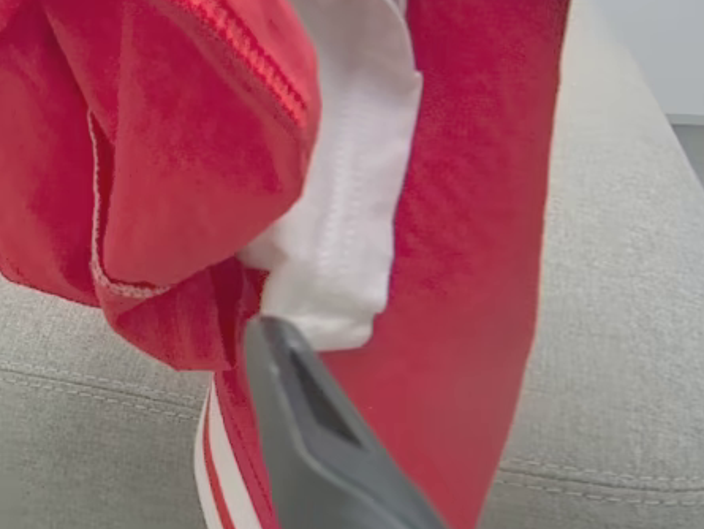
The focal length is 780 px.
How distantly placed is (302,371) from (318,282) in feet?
0.287

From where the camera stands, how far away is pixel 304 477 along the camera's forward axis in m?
0.078

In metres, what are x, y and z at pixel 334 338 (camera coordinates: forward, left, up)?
(0.184, 0.004, -0.017)

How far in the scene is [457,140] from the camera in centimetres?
18.7

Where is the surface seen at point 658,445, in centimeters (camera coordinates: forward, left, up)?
(32.6, -10.9, -6.7)

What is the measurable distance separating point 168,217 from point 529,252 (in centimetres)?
9.3

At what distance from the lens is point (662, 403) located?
0.339 metres

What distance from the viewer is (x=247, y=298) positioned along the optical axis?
7.18 inches

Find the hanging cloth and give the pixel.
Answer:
[136, 54]

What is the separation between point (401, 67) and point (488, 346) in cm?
6.8

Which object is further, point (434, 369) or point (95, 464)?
point (95, 464)

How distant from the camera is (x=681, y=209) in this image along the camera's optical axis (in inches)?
18.57

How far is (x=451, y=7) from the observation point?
183 millimetres

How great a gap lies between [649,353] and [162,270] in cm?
26.3

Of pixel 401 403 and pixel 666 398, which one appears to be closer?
pixel 401 403

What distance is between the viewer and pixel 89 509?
327 millimetres

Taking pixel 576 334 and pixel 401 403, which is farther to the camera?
pixel 576 334

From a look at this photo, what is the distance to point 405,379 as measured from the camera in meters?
0.197
